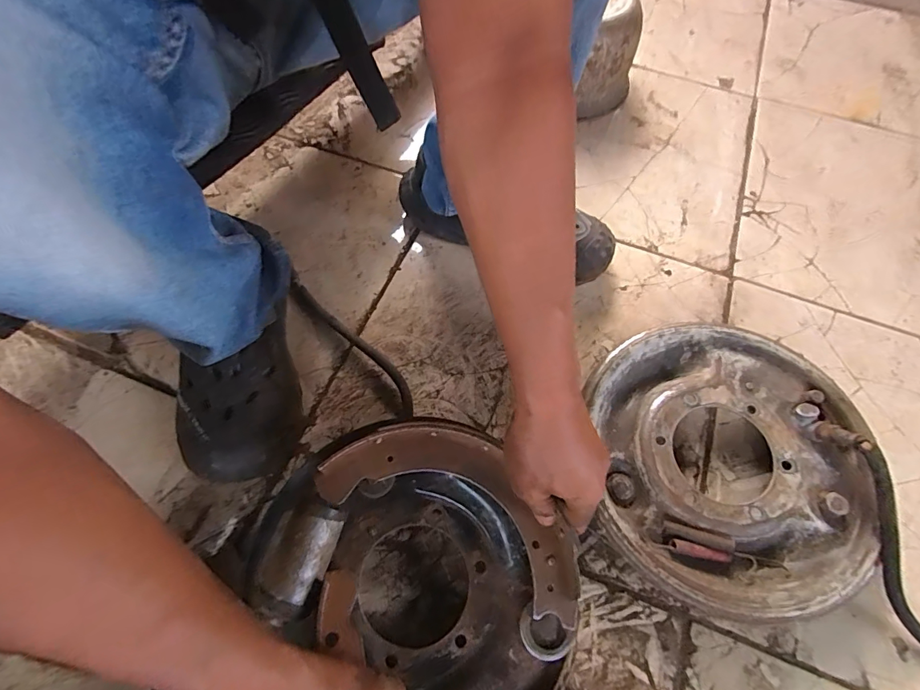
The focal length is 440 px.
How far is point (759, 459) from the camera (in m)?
0.400
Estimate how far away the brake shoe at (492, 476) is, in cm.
35.7
